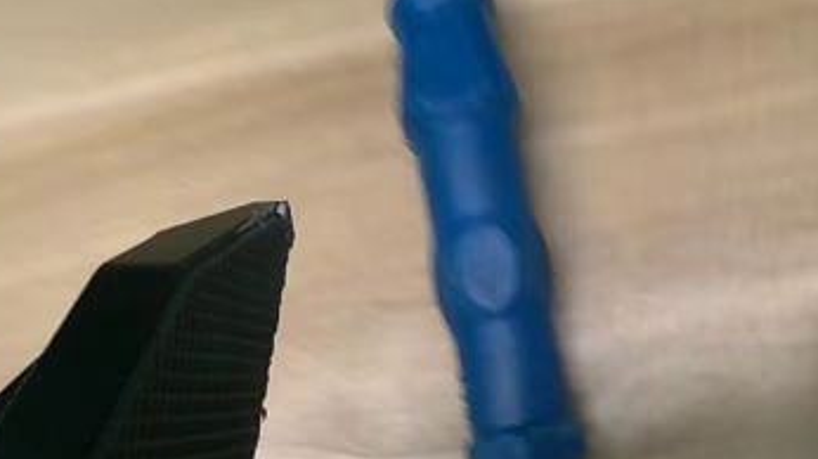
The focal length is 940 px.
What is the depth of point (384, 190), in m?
0.168
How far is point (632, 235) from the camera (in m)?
0.157
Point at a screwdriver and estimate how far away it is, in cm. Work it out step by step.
Pixel: (526, 445)
Edges: (454, 341), (551, 322)
Apparent span = sqrt((551 - 454)**2 + (341 - 322)**2) = 99 px
Actual span ~ 1.5 cm
Distance = focal length * actual span / apparent span = 940 * 1.5 / 99 = 14.2 cm
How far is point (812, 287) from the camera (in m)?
0.148
